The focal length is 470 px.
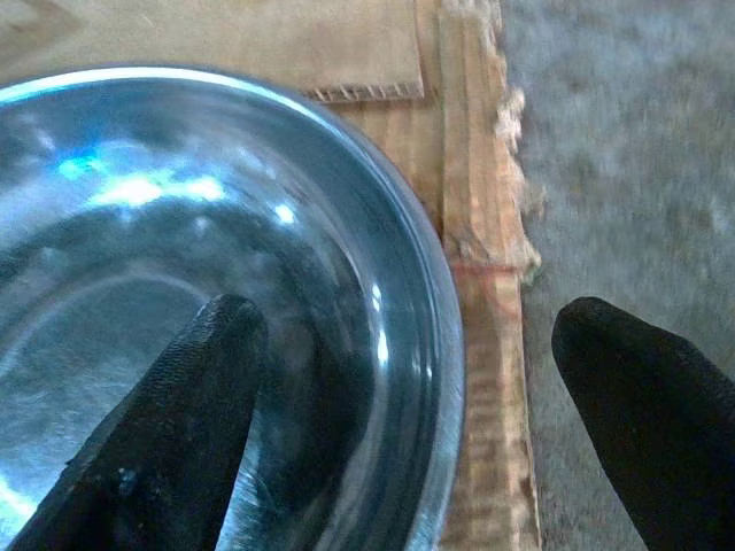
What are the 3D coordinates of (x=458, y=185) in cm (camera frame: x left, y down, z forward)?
(-2.9, -2.7, 14.6)

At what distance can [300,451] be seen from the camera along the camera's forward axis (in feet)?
0.377

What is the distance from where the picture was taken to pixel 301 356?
0.127 metres

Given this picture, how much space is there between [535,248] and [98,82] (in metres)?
0.139

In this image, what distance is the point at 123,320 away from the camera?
5.29 inches

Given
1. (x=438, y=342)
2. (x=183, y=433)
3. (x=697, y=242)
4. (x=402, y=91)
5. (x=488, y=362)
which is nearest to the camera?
(x=183, y=433)

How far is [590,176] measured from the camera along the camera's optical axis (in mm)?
161

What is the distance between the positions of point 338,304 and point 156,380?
65 millimetres

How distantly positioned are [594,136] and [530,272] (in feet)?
0.228

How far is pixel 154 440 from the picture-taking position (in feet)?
0.195

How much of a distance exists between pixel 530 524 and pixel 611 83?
168 mm

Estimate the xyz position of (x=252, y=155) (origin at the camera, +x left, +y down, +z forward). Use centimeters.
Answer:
(3.4, -3.4, 13.9)

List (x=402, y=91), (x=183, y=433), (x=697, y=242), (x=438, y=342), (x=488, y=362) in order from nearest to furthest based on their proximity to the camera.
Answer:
(x=183, y=433) < (x=438, y=342) < (x=488, y=362) < (x=697, y=242) < (x=402, y=91)

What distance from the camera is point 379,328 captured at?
117 millimetres

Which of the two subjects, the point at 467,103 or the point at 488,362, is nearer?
the point at 488,362

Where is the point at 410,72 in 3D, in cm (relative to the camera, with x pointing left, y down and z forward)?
(-1.6, -7.4, 17.3)

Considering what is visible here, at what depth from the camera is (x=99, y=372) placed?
126mm

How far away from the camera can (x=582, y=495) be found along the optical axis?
10.7 centimetres

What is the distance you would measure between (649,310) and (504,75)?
10.6cm

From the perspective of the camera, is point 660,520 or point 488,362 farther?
point 488,362

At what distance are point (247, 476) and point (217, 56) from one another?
0.152 metres

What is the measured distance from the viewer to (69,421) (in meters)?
0.119

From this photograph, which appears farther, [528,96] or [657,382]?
[528,96]
